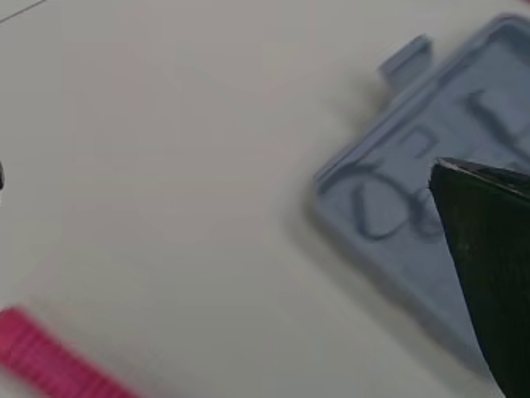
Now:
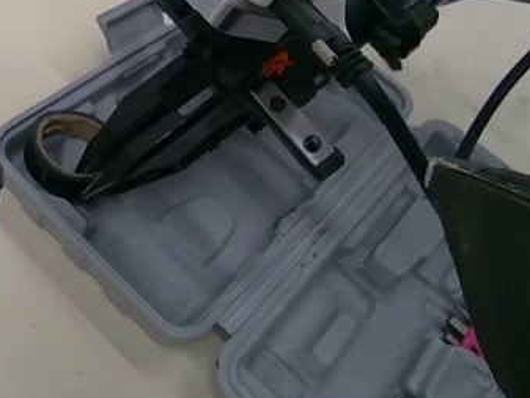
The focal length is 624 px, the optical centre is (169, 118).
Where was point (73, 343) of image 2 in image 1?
[401, 376]
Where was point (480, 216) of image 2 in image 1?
on the gripper
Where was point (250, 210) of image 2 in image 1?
out of view
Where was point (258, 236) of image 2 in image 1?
out of view
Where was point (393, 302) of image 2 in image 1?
out of view
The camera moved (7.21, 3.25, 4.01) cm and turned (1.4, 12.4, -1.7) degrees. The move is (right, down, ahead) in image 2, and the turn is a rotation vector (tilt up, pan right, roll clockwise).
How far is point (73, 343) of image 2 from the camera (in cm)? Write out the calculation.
Match in image 1: (401, 376)
Lens distortion: small
With the camera's turn undone = (401, 376) rotated by (-1.4, -12.4, 1.7) degrees = (251, 384)
Shift in x = 251 − 73 = 178 px
Pixels from centre = 251 − 169 = 82 px
Depth = (focal length × move right − pixels from centre × move ahead) / shift = (624 × 7.21 − 82 × 4.01) / 178 = (4499.04 − 328.82) / 178 = 4170.22 / 178 = 23.4 cm
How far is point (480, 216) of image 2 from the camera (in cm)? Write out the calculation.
Match in image 1: it moves with the camera, so can't triangulate
Depth by eye ≈ 8.7 cm
